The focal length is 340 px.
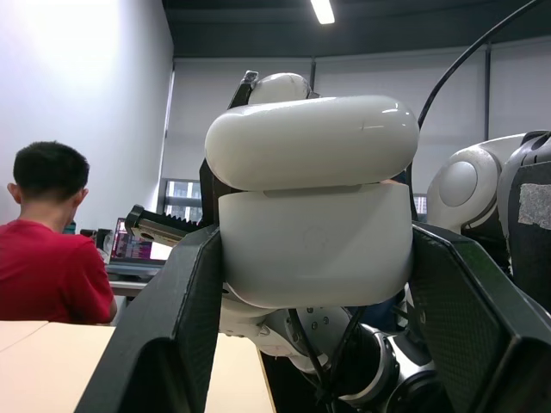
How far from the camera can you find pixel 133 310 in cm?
6.3

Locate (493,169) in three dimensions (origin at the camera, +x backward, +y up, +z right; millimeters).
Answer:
(-245, 29, 162)

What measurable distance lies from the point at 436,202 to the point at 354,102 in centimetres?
24.8

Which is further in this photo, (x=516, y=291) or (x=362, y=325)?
(x=362, y=325)

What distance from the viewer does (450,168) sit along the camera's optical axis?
0.281 meters

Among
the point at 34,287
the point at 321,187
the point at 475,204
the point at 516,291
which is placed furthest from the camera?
the point at 34,287

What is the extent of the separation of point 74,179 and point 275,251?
1.090m

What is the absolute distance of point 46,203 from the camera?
38.22 inches

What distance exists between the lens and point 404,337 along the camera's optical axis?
0.925 ft

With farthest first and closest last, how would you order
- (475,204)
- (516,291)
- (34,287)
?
(34,287)
(475,204)
(516,291)

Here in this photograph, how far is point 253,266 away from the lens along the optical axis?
0.089 m

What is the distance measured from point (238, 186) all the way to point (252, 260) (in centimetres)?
2.0

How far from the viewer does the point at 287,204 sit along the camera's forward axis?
8.8 centimetres

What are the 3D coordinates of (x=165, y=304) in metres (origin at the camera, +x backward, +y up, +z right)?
(-0.063, -0.018, -0.020)

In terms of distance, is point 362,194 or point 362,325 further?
point 362,325

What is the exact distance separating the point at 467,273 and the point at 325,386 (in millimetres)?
212

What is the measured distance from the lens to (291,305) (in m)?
0.089

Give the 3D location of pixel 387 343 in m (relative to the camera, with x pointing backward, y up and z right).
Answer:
(-0.270, -0.108, 0.092)

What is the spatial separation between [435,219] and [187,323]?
281 millimetres

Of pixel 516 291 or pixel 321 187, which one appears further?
pixel 321 187

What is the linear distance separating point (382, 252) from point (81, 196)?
3.766ft

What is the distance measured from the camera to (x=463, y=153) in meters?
0.275

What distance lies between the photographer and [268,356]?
0.890ft
